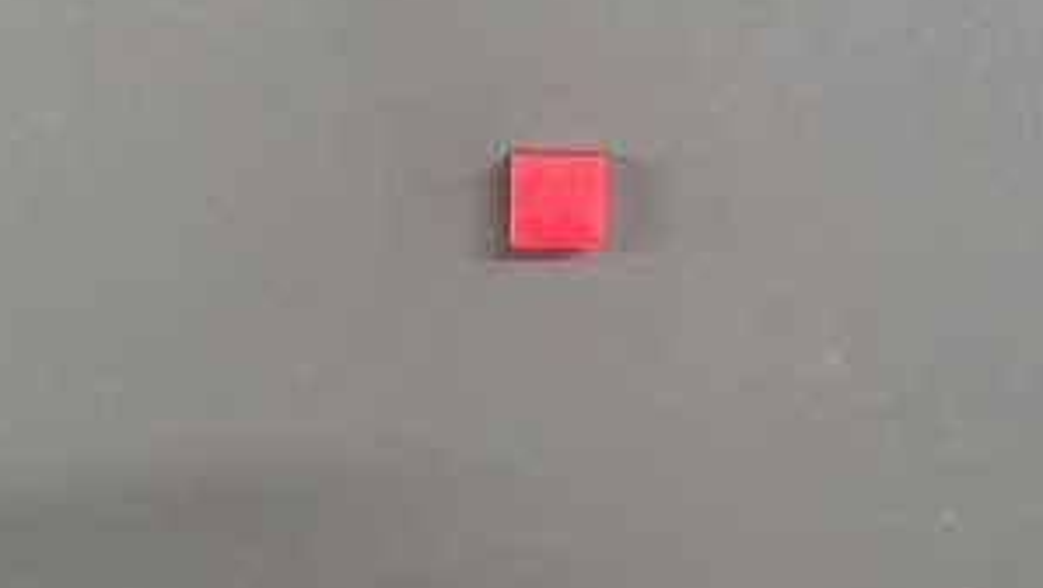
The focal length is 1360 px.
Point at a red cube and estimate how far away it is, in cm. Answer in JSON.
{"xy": [558, 201], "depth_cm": 53.9}
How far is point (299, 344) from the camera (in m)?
0.570
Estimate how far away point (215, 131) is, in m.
0.551
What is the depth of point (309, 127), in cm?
55.0
